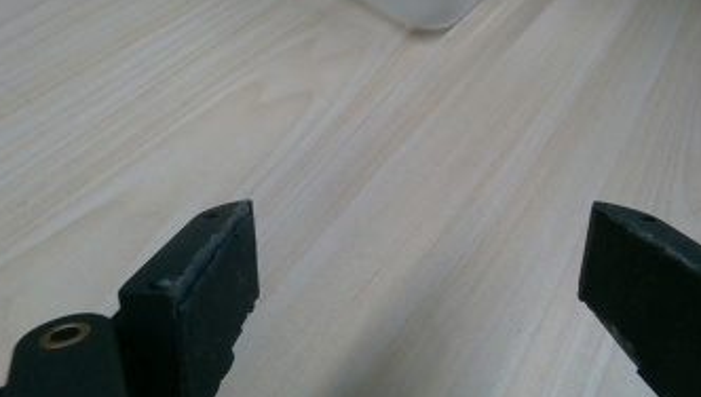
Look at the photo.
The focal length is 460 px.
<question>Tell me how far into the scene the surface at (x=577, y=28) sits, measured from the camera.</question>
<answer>249 millimetres or so.</answer>
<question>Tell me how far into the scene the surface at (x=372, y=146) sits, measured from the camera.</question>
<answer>195 millimetres or so.</answer>
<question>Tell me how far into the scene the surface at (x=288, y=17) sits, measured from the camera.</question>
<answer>235 millimetres or so.</answer>
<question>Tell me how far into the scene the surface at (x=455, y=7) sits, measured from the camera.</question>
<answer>225 millimetres or so.</answer>
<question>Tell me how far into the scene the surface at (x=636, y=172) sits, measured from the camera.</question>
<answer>198 millimetres or so.</answer>
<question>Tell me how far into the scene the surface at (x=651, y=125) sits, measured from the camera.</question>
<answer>214 millimetres or so.</answer>
